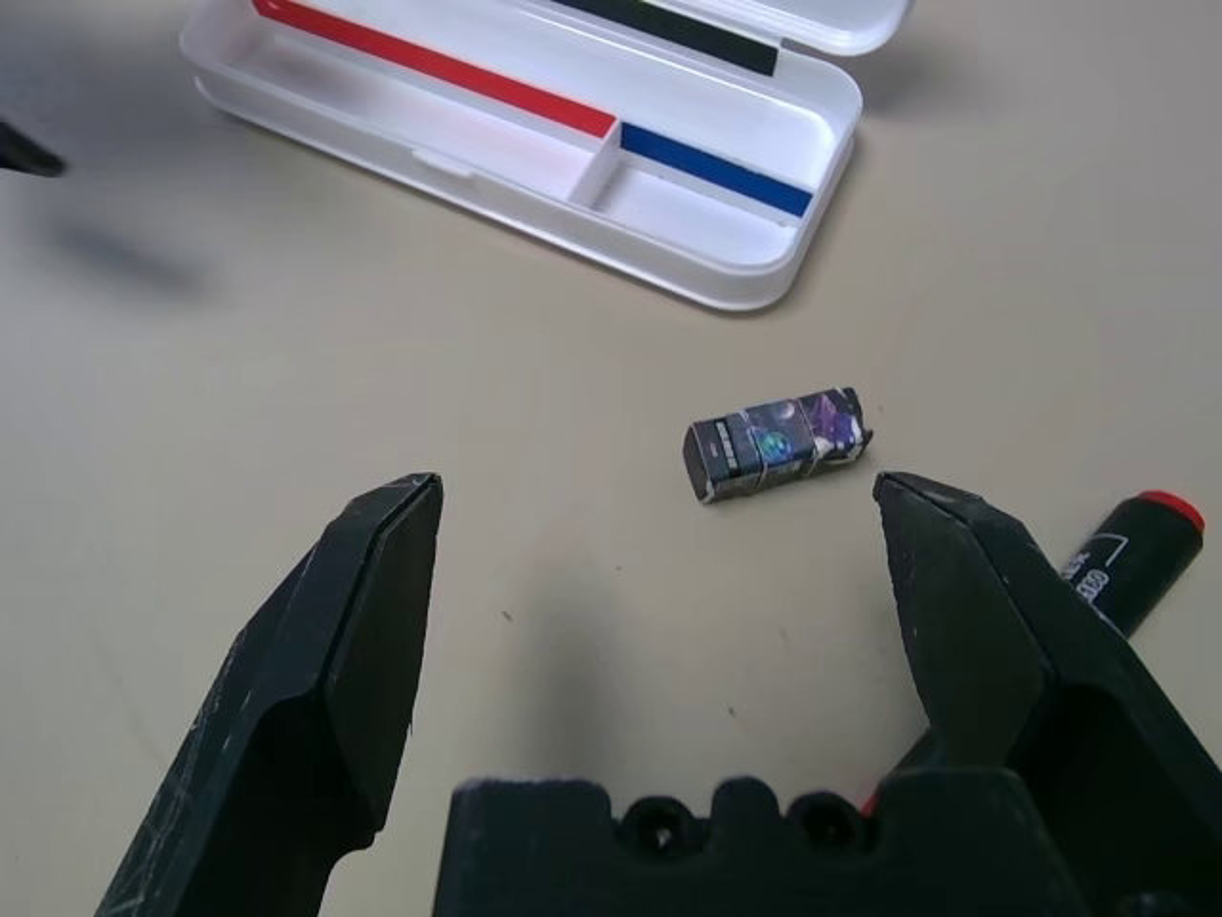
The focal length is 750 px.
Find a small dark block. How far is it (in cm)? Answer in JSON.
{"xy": [776, 442], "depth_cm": 17.5}
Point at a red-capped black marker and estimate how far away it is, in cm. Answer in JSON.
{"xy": [1127, 575], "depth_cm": 16.6}
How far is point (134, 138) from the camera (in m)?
0.226
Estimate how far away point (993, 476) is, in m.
0.185
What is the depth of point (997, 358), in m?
0.199
